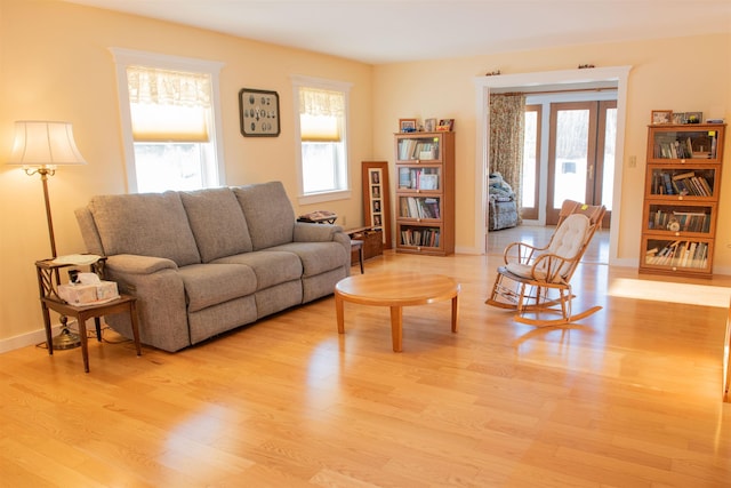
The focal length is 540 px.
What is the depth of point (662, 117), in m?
5.746
